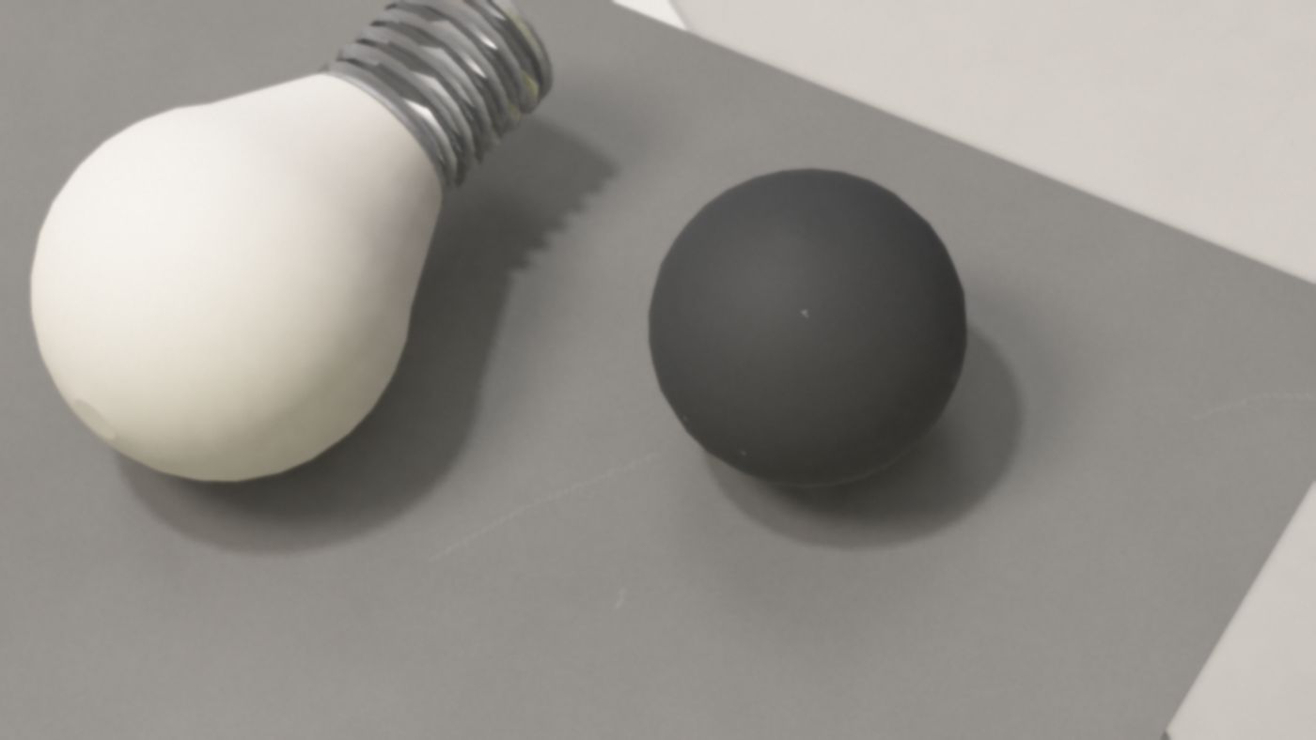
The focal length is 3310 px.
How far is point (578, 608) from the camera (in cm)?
44.7
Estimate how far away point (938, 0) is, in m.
1.611
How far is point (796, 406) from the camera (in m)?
0.426
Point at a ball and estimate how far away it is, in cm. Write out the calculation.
Pixel: (807, 327)
Opposite edges: (807, 168), (807, 486)
Apparent span = 486 - 168 = 318 px
Real span: about 4.2 cm
Distance from the camera = focal length * real span / apparent span = 3310 * 4.2 / 318 = 43.7 cm
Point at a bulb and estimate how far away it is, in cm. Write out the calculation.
Pixel: (273, 242)
Opposite edges: (133, 125), (417, 282)
Apparent span = sqrt((417 - 133)^2 + (282 - 125)^2) = 325 px
Real span: about 4.3 cm
Distance from the camera = focal length * real span / apparent span = 3310 * 4.3 / 325 = 43.8 cm
